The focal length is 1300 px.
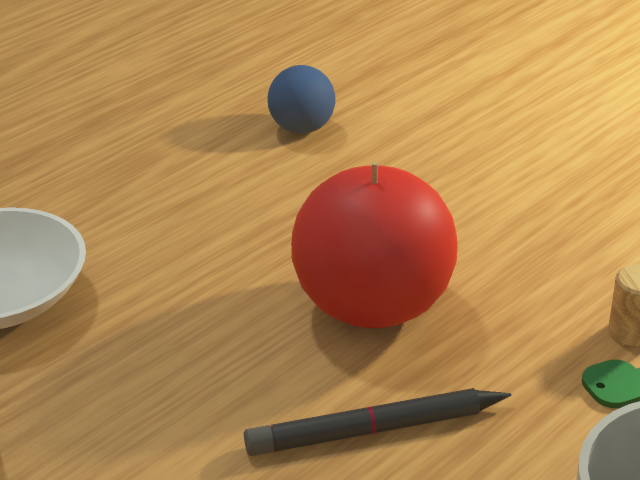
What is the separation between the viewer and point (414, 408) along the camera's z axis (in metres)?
0.562

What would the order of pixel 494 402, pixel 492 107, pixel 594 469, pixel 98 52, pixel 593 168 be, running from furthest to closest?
pixel 98 52 → pixel 492 107 → pixel 593 168 → pixel 494 402 → pixel 594 469

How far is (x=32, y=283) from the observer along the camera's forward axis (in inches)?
25.52

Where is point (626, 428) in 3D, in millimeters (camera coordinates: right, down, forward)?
(107, 66, 457)

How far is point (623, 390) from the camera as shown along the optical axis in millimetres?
580

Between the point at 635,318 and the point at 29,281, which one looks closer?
the point at 635,318

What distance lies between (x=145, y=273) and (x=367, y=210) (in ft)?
0.455

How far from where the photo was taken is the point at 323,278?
587 mm

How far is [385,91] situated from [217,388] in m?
0.283

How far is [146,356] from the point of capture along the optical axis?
1.996ft

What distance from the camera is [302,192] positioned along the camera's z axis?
0.717m

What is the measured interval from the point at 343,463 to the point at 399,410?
0.034 meters

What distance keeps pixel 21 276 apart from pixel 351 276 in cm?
17.9

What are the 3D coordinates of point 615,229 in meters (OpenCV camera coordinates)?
(0.155, -0.006, 0.685)

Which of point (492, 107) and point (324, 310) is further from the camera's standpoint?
point (492, 107)

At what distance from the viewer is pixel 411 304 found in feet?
1.938

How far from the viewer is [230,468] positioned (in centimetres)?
54.9
